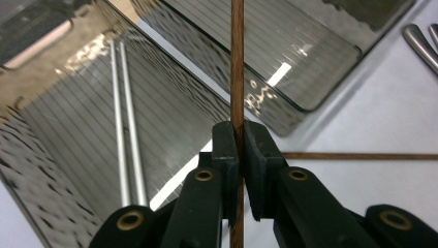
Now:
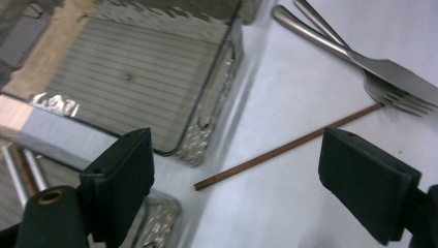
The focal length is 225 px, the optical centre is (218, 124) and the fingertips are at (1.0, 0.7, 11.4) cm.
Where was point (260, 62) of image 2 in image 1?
[375, 70]
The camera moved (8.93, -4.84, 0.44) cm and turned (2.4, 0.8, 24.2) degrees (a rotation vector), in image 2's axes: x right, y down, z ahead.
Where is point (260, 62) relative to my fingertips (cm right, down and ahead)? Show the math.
In image 1: (375, 70)
Lens distortion: small
Corrected for the turn = (375, 70) rotated by (-2.4, -0.8, -24.2) degrees = (335, 23)
Shift in x = 335 - 260 = 75 px
Pixels from centre = 335 - 218 = 117 px
Depth = (focal length * move right - pixels from centre * move ahead) / shift = (225 * 8.93 - 117 * 0.44) / 75 = (2009.25 - 51.48) / 75 = 1957.77 / 75 = 26.1 cm
Right of the camera = (x - centre x) * depth / focal length = (260 - 218) * 26.1 / 225 = 4.9 cm
Down from the camera = (y - centre y) * depth / focal length = (62 - 124) * 26.1 / 225 = -7.2 cm
Offset = (right, down, depth) - fingertips = (4.9, -7.2, 26.1) - (1.0, 0.7, 11.4) = (3.9, -7.9, 14.7) cm
Is that point where the fingertips would close? no
